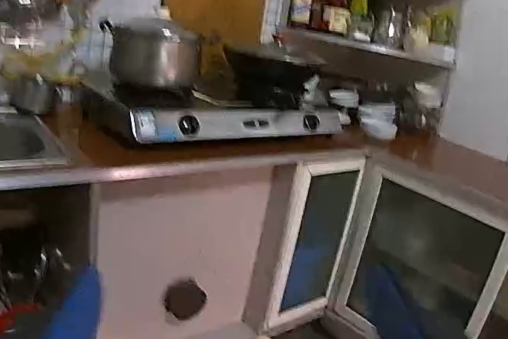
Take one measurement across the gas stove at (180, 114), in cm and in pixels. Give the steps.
Actual size: about 78.0 cm
Endpoints: (82, 105), (340, 129)
Size in the image = sqrt((340 - 82)^2 + (129 - 105)^2) = 259 px
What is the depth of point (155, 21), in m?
1.142
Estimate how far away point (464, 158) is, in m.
1.557
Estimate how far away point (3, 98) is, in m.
1.226
